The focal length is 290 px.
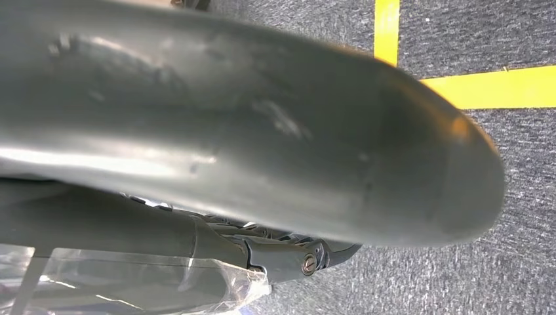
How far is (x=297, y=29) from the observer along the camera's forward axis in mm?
1054

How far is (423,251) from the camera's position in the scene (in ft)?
2.46
